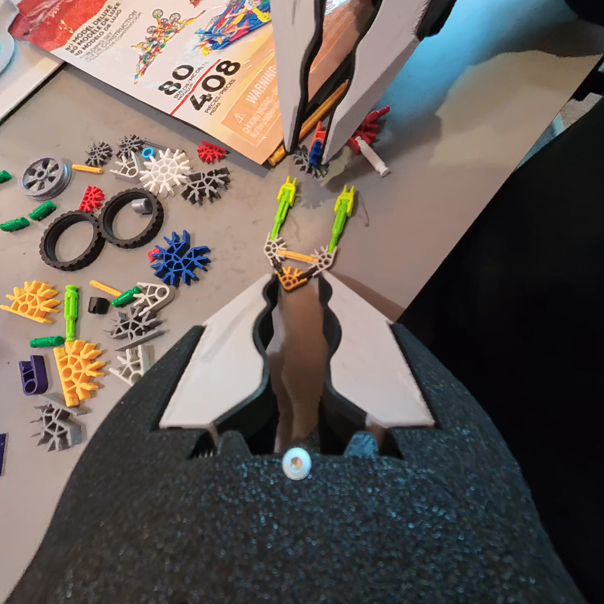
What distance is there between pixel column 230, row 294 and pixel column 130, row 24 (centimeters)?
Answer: about 27.9 centimetres
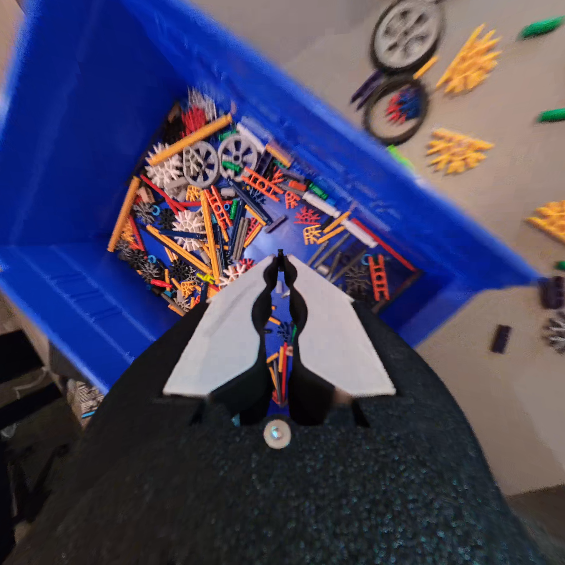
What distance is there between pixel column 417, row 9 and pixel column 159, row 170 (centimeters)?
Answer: about 23.3 centimetres
